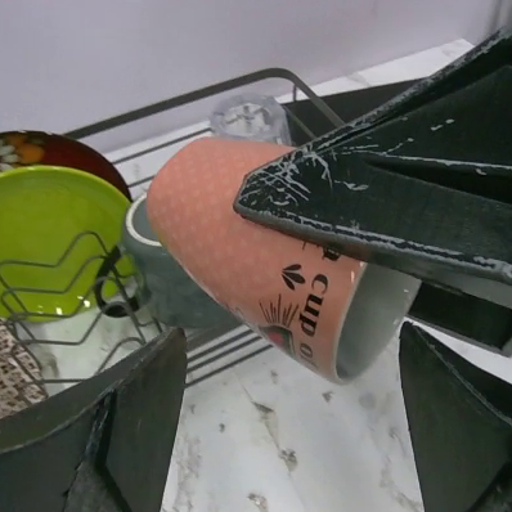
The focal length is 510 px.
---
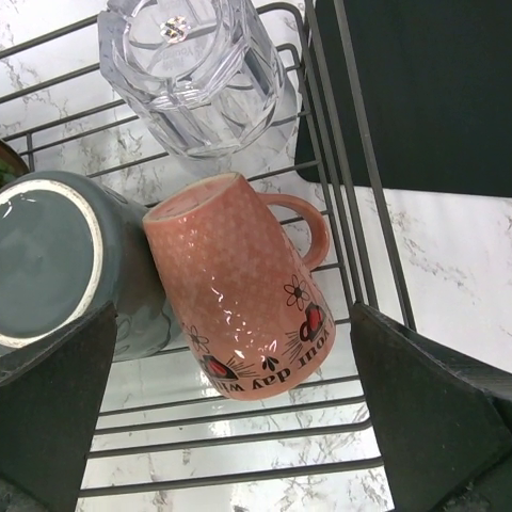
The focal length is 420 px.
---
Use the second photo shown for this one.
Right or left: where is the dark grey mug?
left
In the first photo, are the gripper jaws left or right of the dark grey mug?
right
